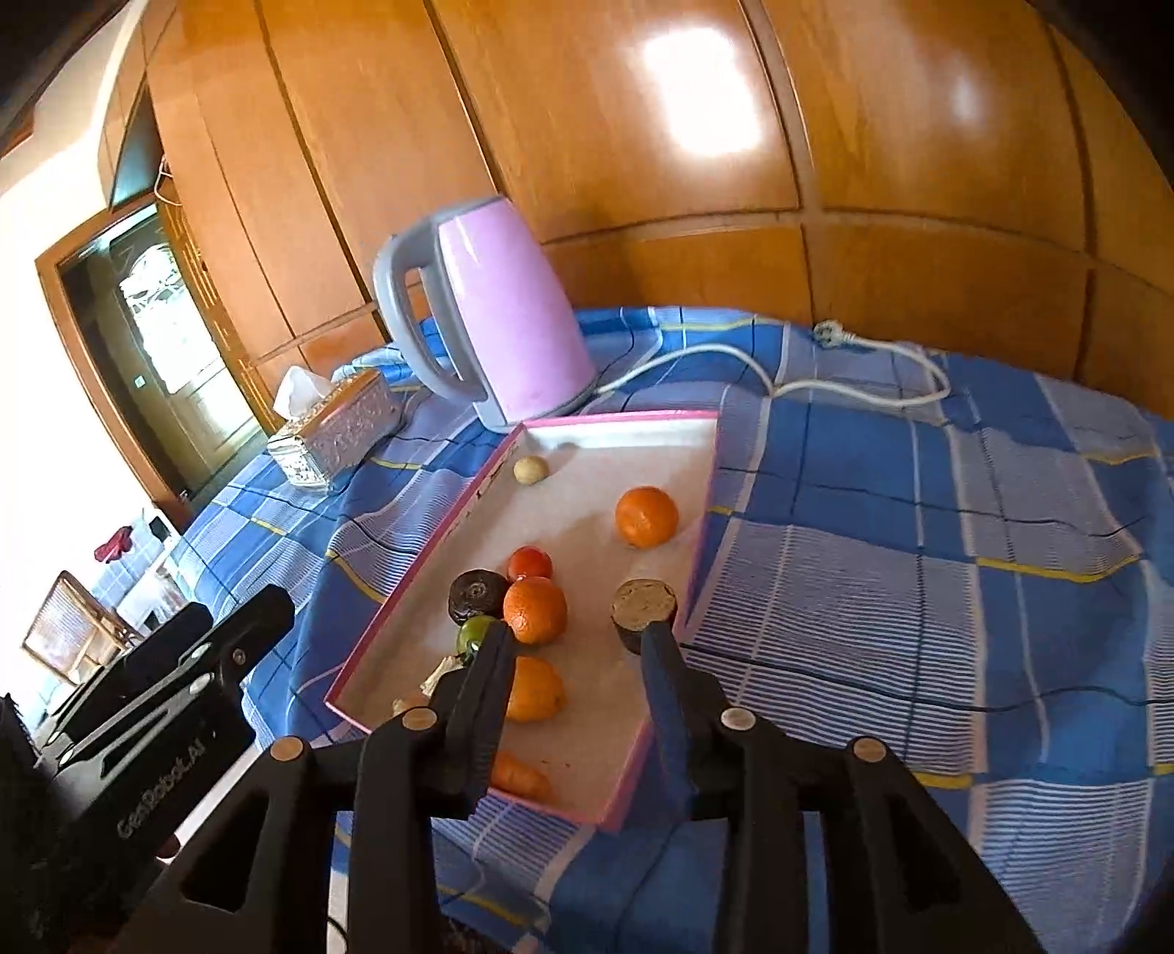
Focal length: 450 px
Does the carrot miss out on being the less distant of it and the pink electric kettle from the lens? Format: JSON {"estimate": "no"}
Subtracting the camera distance of the carrot from that of the pink electric kettle, is the result negative or positive? Format: JSON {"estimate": "positive"}
